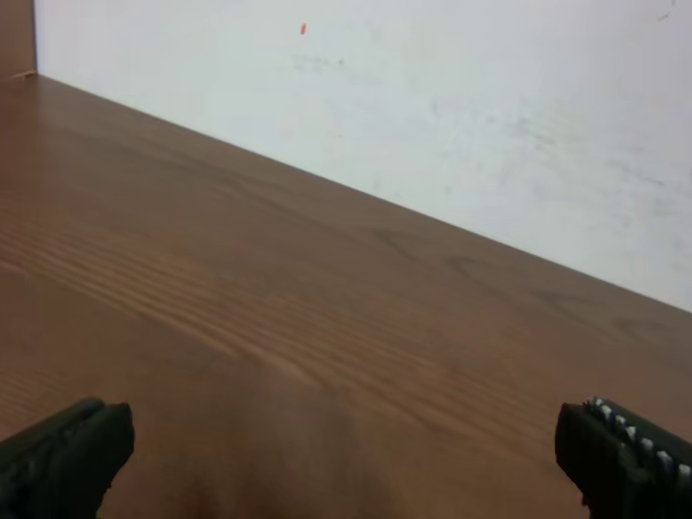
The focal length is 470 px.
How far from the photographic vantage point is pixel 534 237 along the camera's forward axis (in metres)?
0.61

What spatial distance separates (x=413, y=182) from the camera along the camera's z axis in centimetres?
60.6

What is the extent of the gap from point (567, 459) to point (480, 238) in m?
0.52

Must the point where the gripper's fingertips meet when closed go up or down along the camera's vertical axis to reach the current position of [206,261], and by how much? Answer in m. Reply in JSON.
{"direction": "up", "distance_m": 0.032}

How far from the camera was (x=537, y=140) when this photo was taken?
553mm

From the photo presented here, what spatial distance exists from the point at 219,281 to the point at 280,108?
30.0 cm

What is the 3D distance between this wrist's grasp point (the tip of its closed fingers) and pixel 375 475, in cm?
20.5

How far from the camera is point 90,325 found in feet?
1.01

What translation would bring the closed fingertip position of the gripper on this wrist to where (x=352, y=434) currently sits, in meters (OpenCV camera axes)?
(0.005, 0.077, 0.200)

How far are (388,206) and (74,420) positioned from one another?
1.768 feet

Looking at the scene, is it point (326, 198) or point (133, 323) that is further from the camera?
point (326, 198)

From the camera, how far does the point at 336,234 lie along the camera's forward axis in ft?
1.66

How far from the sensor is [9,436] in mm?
237

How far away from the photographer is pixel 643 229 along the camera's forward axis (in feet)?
1.89

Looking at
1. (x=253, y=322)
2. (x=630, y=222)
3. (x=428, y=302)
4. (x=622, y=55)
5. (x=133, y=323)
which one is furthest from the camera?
(x=630, y=222)

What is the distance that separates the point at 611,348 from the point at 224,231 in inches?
16.02

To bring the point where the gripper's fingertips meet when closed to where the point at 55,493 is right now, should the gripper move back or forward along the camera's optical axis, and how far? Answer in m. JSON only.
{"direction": "back", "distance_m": 0.017}

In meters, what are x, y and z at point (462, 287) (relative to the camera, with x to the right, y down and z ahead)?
(0.121, 0.029, 0.487)

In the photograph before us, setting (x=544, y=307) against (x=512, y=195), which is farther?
(x=512, y=195)

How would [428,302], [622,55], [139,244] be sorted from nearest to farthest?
[139,244], [428,302], [622,55]

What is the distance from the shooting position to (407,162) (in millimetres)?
595

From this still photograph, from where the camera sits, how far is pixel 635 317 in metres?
0.55

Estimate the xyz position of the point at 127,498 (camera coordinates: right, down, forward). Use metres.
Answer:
(-0.107, 0.117, 0.227)

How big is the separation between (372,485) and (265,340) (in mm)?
125

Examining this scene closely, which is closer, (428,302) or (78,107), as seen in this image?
(428,302)

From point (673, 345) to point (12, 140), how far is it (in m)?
0.74

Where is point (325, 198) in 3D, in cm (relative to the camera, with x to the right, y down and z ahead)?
(-2.5, -7.5, 57.3)
